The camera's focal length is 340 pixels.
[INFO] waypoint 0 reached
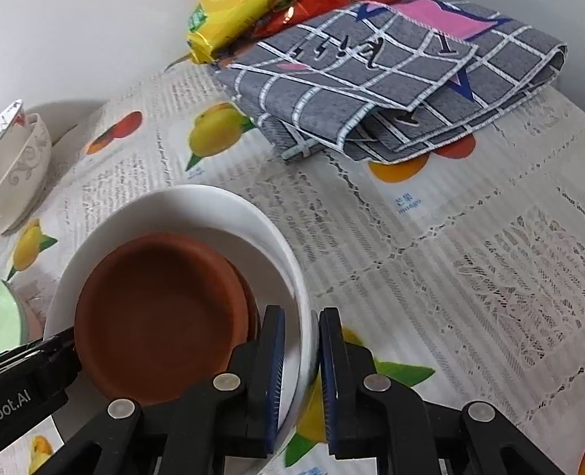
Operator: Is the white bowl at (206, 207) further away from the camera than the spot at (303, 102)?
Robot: no
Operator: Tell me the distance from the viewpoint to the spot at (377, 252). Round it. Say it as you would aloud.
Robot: twenty centimetres
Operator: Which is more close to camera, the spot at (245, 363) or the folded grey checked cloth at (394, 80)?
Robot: the spot at (245, 363)
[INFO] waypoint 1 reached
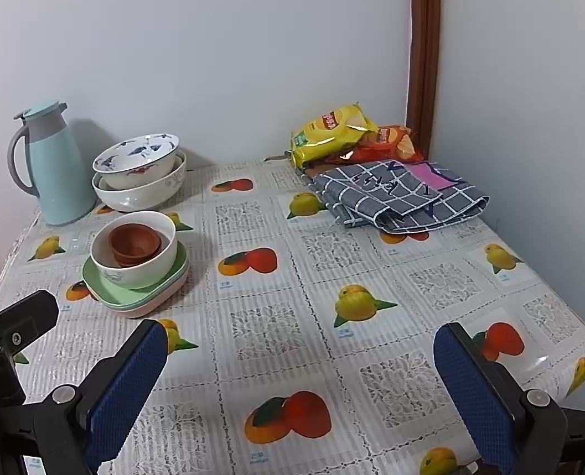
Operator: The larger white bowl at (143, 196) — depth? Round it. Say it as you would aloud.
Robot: fifty-six centimetres
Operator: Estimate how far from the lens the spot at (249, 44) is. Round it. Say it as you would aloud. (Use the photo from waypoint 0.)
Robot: thirty-seven centimetres
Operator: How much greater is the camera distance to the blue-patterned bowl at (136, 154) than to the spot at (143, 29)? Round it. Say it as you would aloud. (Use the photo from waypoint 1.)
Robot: eleven centimetres
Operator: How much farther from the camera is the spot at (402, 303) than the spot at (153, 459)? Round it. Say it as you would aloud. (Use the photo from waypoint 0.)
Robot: eleven centimetres
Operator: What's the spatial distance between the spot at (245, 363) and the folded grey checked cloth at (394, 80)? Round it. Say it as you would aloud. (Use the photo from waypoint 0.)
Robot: twenty-two centimetres
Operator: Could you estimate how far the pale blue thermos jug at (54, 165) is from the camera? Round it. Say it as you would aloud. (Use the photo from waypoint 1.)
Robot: fifty-three centimetres
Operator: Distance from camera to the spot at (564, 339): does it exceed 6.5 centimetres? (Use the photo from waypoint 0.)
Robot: yes
